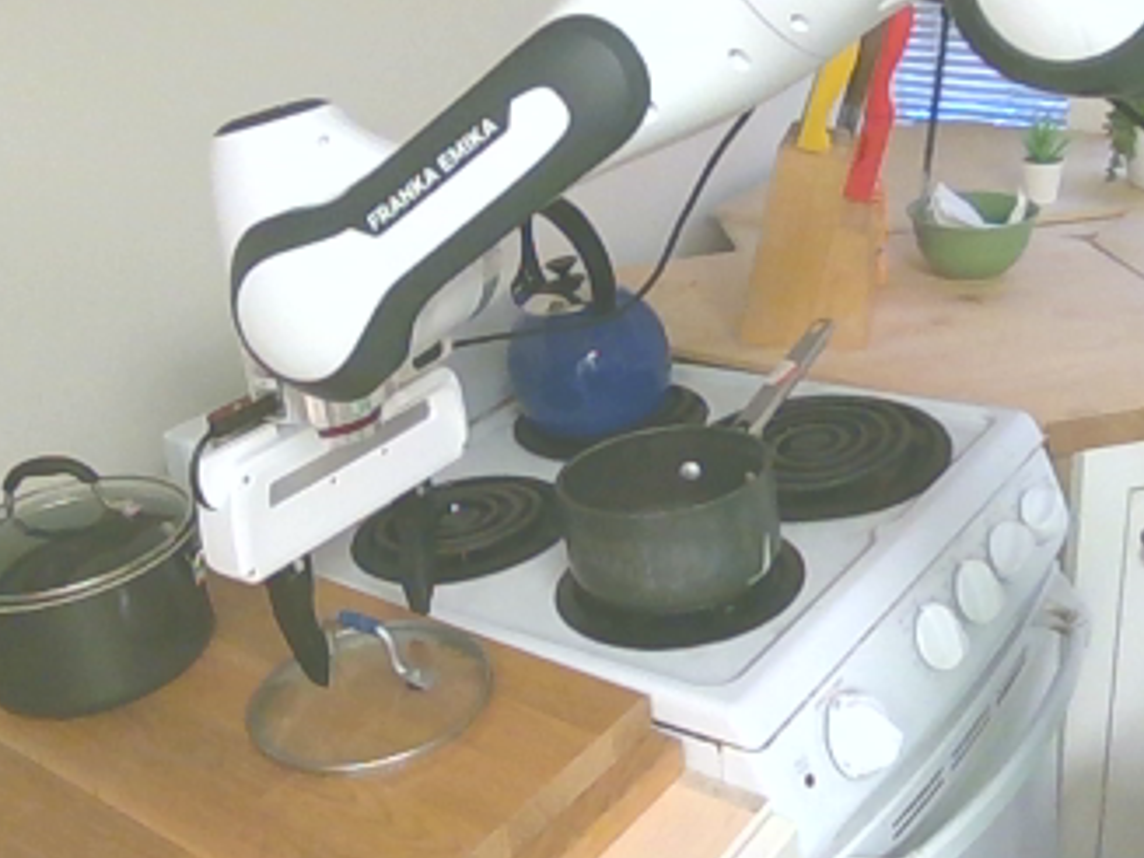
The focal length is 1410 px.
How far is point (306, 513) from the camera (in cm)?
83.6
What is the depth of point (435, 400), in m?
0.916
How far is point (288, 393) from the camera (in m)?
0.812
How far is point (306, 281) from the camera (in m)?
0.672
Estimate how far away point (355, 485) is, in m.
0.867
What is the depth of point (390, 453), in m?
0.889
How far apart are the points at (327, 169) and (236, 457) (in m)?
0.169
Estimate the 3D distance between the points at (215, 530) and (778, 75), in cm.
40.9
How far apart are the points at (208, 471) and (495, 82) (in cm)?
30.3
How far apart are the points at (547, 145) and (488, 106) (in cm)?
3.2
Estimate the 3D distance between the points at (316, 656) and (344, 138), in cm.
32.2
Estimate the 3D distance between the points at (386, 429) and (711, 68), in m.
0.364
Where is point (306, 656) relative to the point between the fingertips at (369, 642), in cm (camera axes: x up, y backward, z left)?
-0.2, 4.2, 3.1
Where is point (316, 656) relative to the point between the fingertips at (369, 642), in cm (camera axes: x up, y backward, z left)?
0.0, 5.0, 2.2
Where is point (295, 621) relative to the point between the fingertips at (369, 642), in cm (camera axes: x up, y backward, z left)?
2.3, 5.9, 3.3
